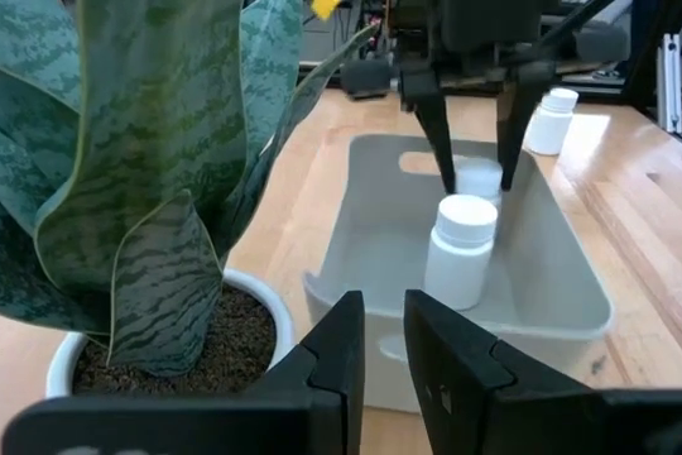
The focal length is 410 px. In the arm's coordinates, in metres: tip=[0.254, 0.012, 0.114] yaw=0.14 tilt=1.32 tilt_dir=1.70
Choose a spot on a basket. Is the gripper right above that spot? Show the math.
Basket: at (542, 273)
Going straight down, the gripper lands: below the picture
Offset right in the picture ≈ 0.114 m
Offset up in the picture ≈ 0.113 m
Picture right, in the arm's axes = (cos(yaw), sin(yaw)) = (cos(0.14), sin(0.14)) = (0.990, 0.140)
Picture up, in the arm's axes = (-sin(yaw), cos(yaw)) = (-0.140, 0.990)
Move = offset right × picture right + offset up × picture up = 0.114 × (0.990, 0.140) + 0.113 × (-0.140, 0.990) = (0.097, 0.128) m
Target = tip + move = (0.254, 0.012) + (0.097, 0.128) = (0.351, 0.140) m
Distance to move = √(0.097² + 0.128²) = 0.161 m
Lined up (within 0.02 m)? 0.161 ≥ 0.02, so no
